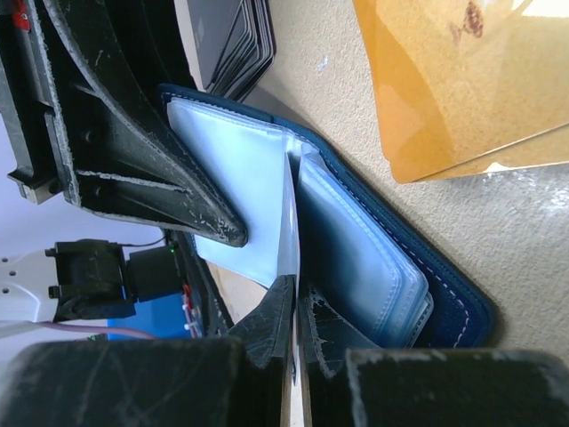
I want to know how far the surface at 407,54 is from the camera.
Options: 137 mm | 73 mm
73 mm
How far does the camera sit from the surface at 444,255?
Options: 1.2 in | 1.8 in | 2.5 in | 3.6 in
3.6 in
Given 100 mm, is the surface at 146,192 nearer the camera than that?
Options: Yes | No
No
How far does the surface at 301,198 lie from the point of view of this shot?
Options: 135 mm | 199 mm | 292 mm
135 mm
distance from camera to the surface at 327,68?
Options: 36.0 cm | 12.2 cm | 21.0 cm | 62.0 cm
12.2 cm
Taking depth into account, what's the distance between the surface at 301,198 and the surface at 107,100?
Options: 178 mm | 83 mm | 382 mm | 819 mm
83 mm
